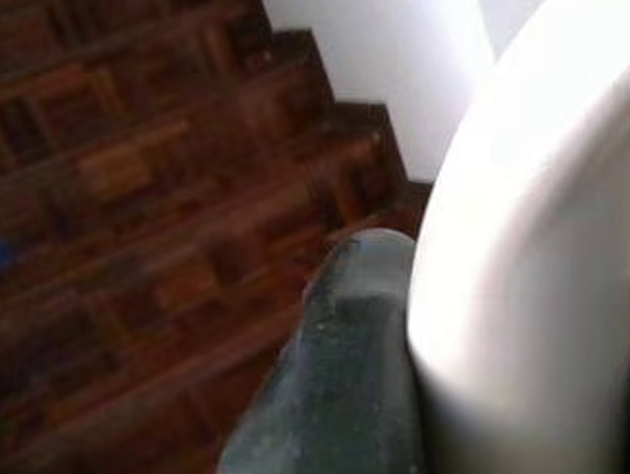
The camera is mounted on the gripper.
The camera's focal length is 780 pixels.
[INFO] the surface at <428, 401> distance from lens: 7 cm
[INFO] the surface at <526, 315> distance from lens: 6 cm
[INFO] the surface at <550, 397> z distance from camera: 6 cm
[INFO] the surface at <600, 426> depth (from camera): 6 cm
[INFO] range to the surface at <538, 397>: 6 cm
